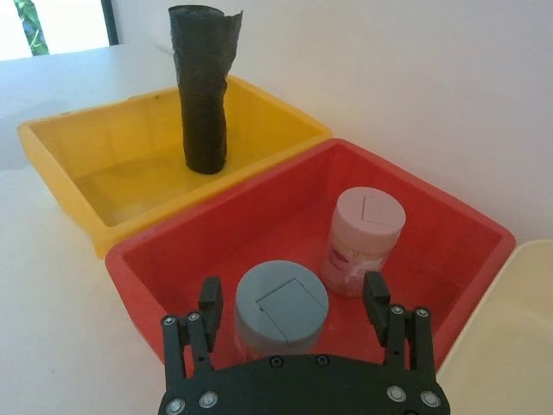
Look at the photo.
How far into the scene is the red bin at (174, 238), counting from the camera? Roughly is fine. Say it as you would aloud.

twenty-four centimetres

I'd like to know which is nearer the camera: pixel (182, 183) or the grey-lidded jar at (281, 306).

the grey-lidded jar at (281, 306)

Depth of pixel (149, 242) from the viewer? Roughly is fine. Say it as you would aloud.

twenty-two centimetres

